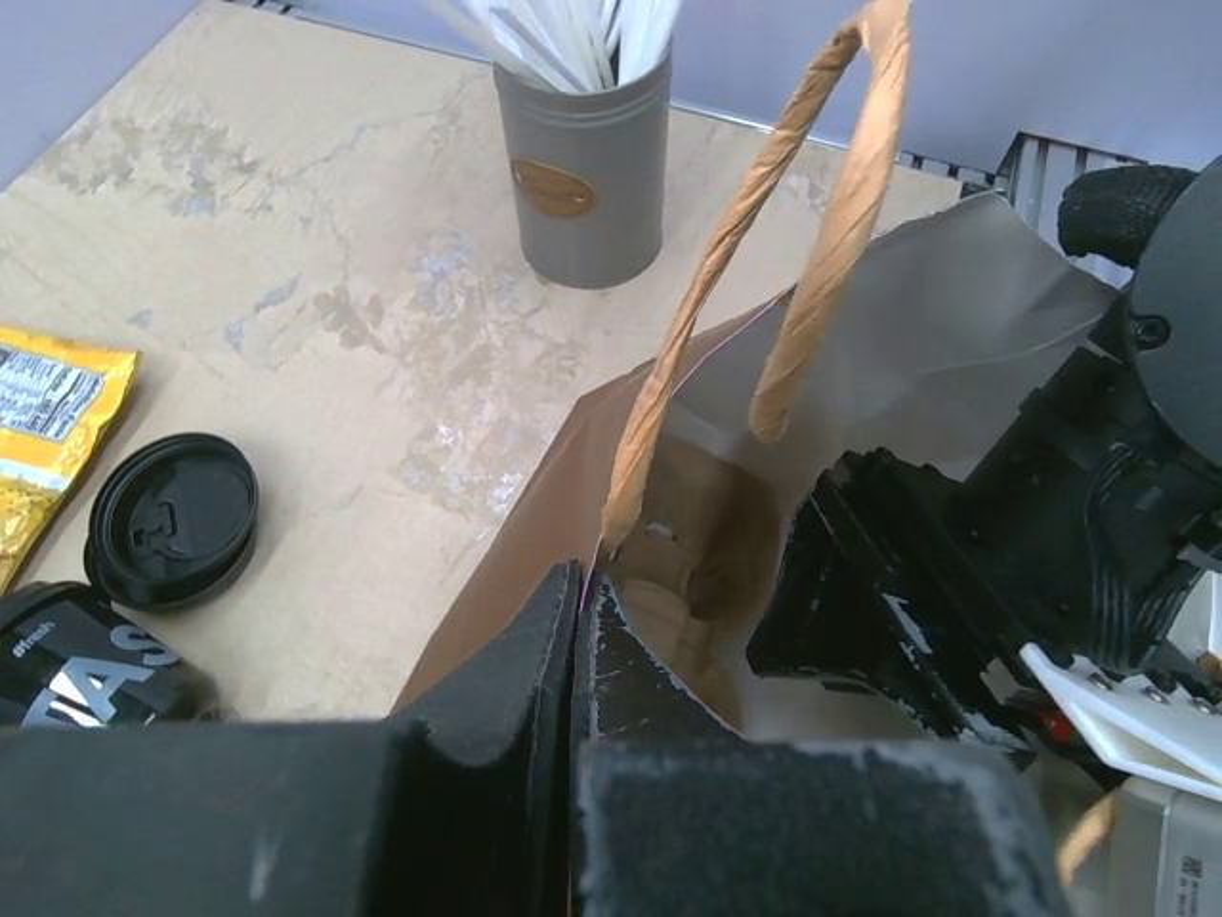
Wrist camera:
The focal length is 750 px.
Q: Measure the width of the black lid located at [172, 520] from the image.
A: 9.1 cm
